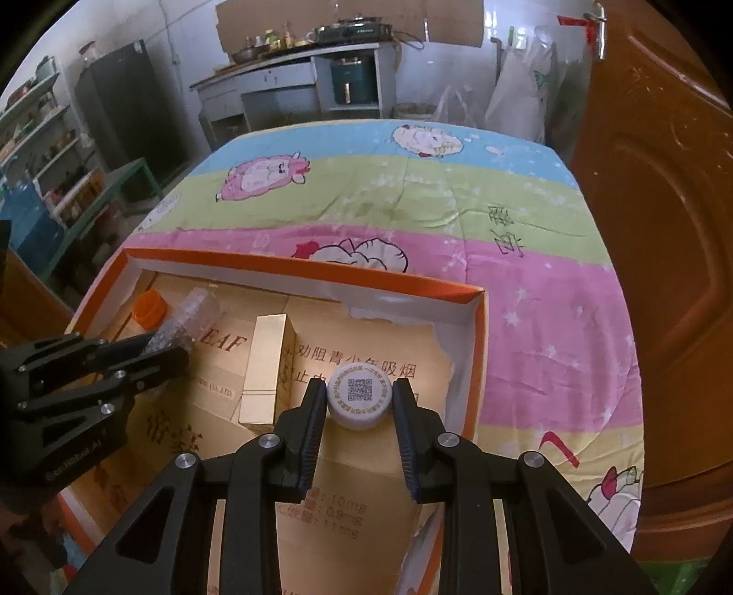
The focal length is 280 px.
distance from camera to the spot at pixel (221, 283), in centimetres? ~18.7 centimeters.
In terms of distance to the camera, which is greater: the spot at pixel (301, 343) or the spot at pixel (594, 238)? The spot at pixel (594, 238).
Need the camera-distance difference: the spot at pixel (238, 141) minus the spot at pixel (356, 208). Answer in centimetres. ~16.9 centimeters.
I'd like the distance from the camera to the spot at pixel (430, 485). Answer in centimetres. ~6.6 centimeters.
The spot at pixel (478, 465) is how far from the camera, in centimetres? ~6.6 centimeters.
how far the spot at pixel (238, 141) from the spot at pixel (301, 343)
Answer in centimetres. ~43.3 centimeters.
If you measured straight from the spot at pixel (356, 208) to the spot at pixel (478, 465) with a ruler, what would you get, in centimetres? ~20.5 centimeters.
